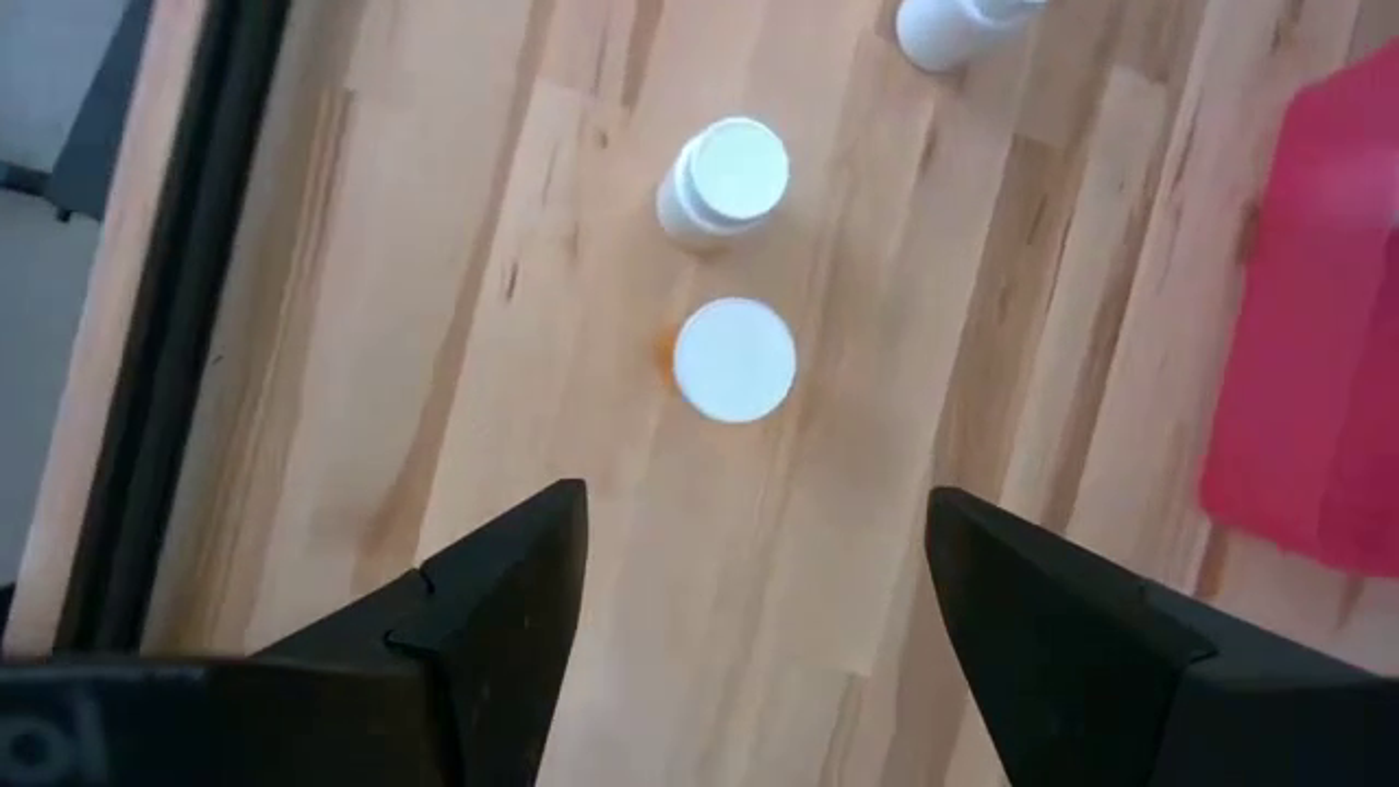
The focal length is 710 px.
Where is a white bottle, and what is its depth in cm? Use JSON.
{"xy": [722, 189], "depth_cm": 24.5}
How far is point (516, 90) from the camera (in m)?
0.296
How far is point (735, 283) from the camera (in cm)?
32.0
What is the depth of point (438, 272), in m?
0.294
